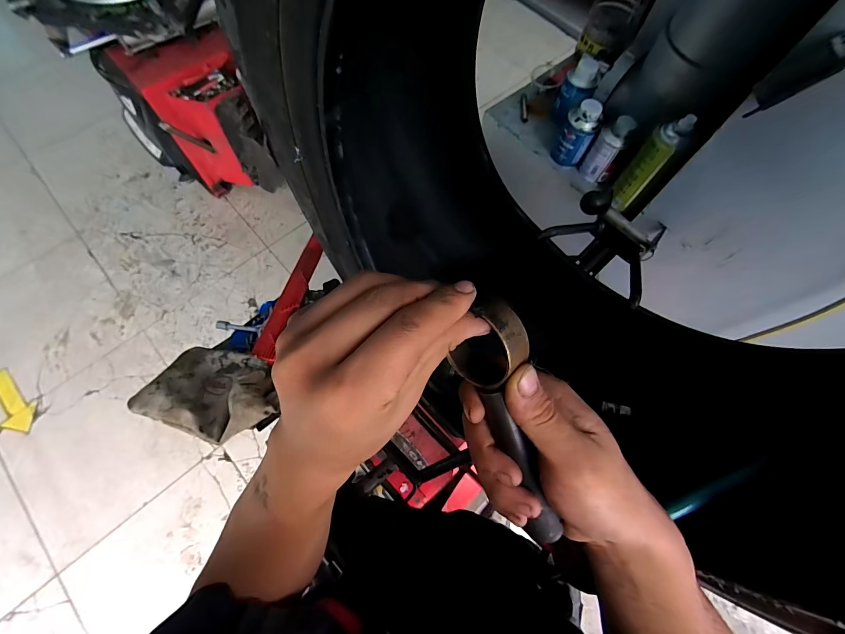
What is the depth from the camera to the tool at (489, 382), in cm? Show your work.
Opposite edges: (470, 338), (560, 539)
Physical size parallel to the image plane ≈ 12.4 cm
Size in pixels = sqrt((560 - 470)^2 + (539 - 338)^2) = 220 px
Focal length ≈ 370 px
Distance = focal length * physical size / size in pixels = 370 * 12.4 / 220 = 20.9 cm
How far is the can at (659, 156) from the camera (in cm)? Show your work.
Opposite edges: (696, 117), (611, 206)
Physical size parallel to the image plane ≈ 20.5 cm
Size in pixels = sqrt((696 - 611)^2 + (206 - 117)^2) = 123 px
Distance = focal length * physical size / size in pixels = 370 * 20.5 / 123 = 61.7 cm
